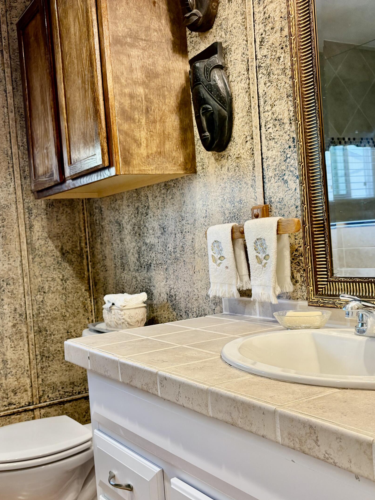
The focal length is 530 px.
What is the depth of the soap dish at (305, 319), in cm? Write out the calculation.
Opposite edges: (273, 315), (330, 314)
Physical span ≈ 14.8 cm
Span in pixels = √((330 − 273)² + (315 − 314)²) = 57 px
Distance from the camera = focal length × physical span / span in pixels = 530 × 14.8 / 57 = 137.6 cm
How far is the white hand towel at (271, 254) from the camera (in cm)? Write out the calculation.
Opposite edges: (264, 217), (274, 303)
Physical span ≈ 23.8 cm
Span in pixels = √((274 − 264)² + (303 − 217)²) = 87 px
Distance from the camera = focal length × physical span / span in pixels = 530 × 23.8 / 87 = 145.0 cm
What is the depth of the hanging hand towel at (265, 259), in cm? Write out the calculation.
Opposite edges: (265, 217), (275, 303)
Physical span ≈ 23.9 cm
Span in pixels = √((275 − 265)² + (303 − 217)²) = 87 px
Distance from the camera = focal length × physical span / span in pixels = 530 × 23.9 / 87 = 145.6 cm
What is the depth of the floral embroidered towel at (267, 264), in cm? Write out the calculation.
Opposite edges: (264, 217), (274, 303)
Physical span ≈ 23.8 cm
Span in pixels = √((274 − 264)² + (303 − 217)²) = 87 px
Distance from the camera = focal length × physical span / span in pixels = 530 × 23.8 / 87 = 145.0 cm
